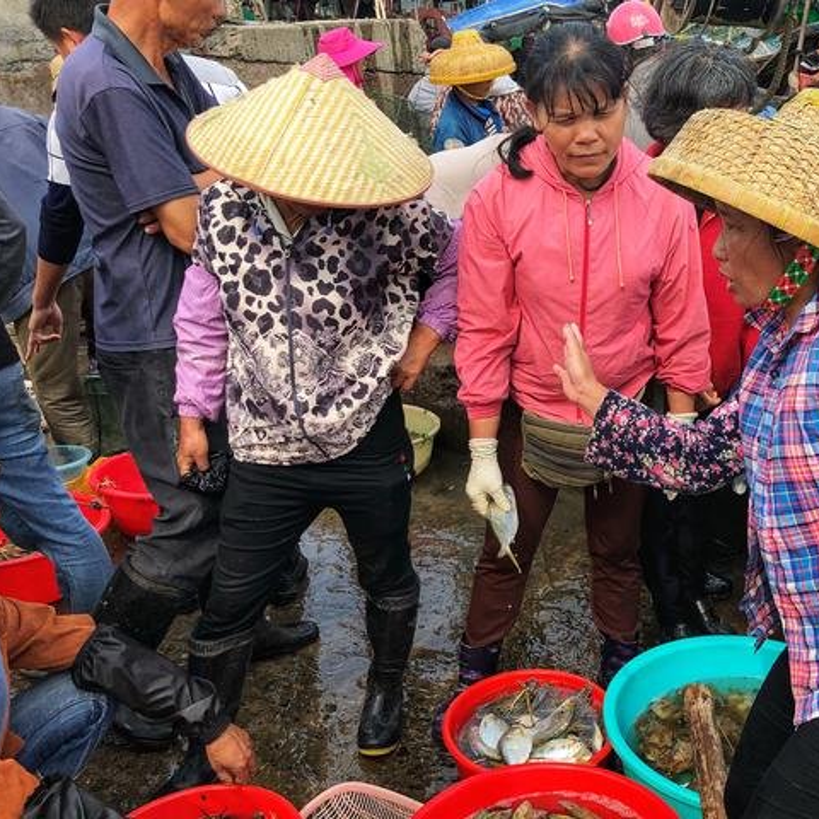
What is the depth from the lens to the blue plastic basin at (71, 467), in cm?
462.1
